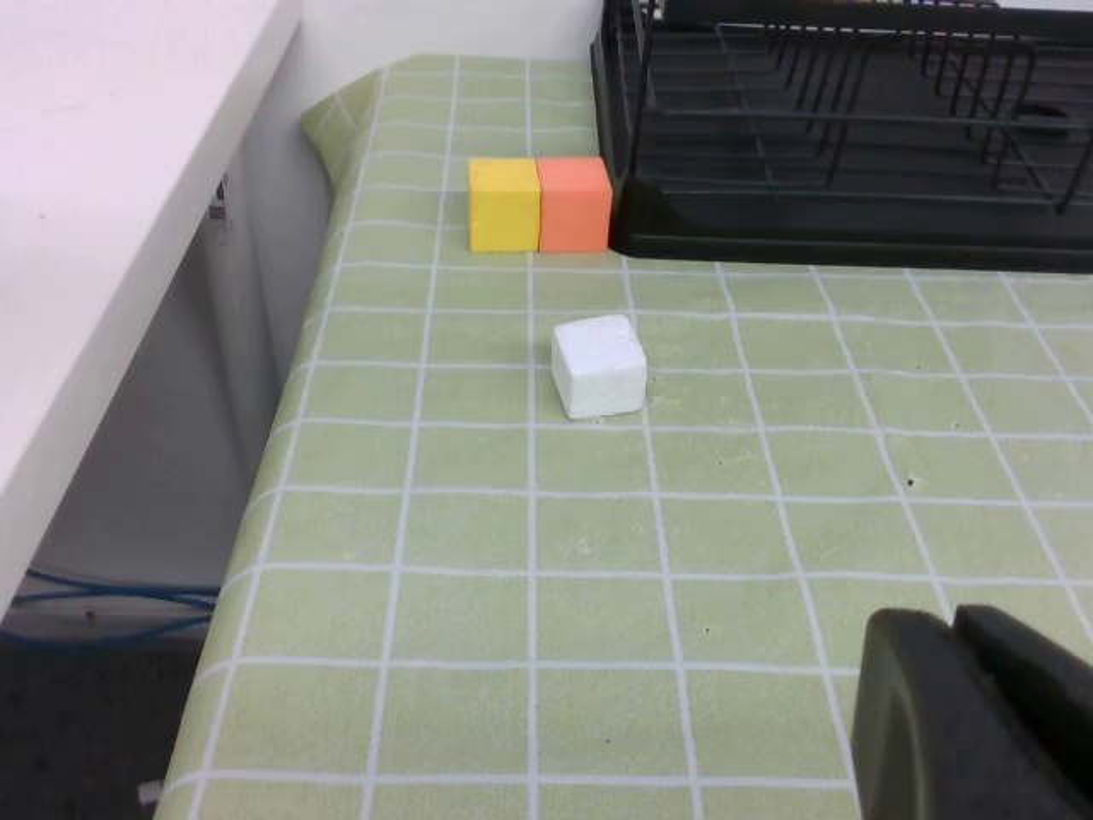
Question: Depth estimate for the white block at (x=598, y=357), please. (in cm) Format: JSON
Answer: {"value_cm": 41.8}

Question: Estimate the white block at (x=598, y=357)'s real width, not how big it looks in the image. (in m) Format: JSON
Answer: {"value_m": 0.040}

